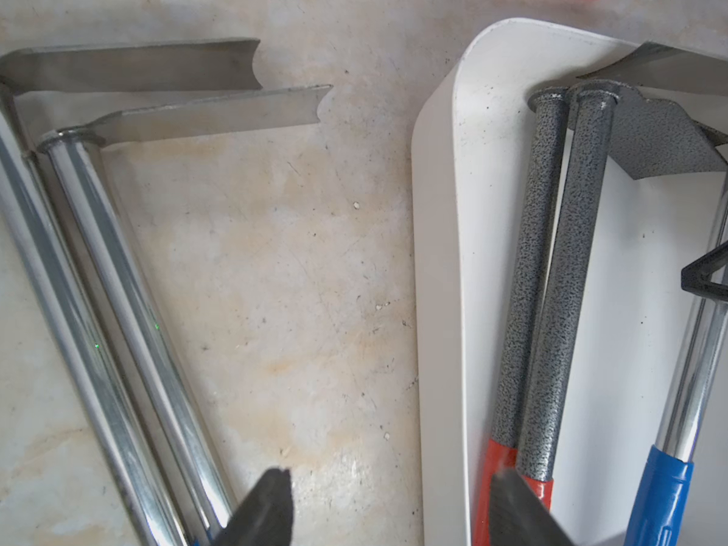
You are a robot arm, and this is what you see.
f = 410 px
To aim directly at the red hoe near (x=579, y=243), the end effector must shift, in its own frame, down.
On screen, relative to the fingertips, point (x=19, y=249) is higher.
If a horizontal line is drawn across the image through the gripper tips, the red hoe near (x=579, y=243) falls above it.
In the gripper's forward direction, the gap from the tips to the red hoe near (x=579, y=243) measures 0.161 m.
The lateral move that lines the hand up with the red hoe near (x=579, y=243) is 0.126 m right.
